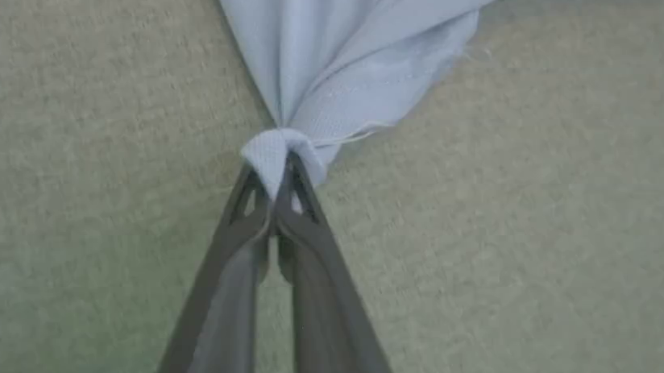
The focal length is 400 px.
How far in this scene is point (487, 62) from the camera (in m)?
0.156

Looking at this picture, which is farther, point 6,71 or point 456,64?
point 456,64

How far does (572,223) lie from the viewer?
16.1 centimetres

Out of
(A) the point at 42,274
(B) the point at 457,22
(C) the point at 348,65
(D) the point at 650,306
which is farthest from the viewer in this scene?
(D) the point at 650,306

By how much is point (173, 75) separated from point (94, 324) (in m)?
0.078

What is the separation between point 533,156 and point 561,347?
0.067 m

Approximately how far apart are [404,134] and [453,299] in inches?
2.22

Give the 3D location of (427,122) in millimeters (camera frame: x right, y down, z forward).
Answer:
(33, -23, 145)

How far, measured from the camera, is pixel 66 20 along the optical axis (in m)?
0.109

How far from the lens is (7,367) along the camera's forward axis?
9.7 centimetres

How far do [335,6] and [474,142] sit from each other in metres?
0.069

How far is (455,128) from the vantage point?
14.9 centimetres

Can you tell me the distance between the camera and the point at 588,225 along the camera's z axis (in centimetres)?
16.3

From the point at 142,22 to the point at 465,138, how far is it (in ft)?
0.392

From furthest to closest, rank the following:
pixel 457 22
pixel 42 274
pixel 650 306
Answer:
pixel 650 306 > pixel 457 22 > pixel 42 274

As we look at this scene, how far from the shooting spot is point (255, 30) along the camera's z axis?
124 millimetres

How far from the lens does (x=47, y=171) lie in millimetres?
104

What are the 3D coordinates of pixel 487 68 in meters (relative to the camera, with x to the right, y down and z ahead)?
(0.058, -0.045, 0.155)

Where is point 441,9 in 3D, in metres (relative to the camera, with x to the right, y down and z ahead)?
(0.039, -0.063, 0.142)

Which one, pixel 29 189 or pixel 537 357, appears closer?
pixel 29 189

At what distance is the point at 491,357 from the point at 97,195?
0.137m

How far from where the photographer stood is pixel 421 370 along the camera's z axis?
0.452 ft
